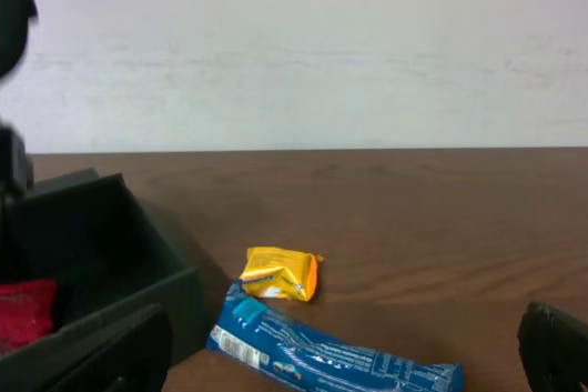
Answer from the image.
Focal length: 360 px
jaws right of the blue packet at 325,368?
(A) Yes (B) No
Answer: A
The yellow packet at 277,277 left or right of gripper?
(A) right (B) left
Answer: B
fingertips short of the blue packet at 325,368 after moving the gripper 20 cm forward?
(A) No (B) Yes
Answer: A
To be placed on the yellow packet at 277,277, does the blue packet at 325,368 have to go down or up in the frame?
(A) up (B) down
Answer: A
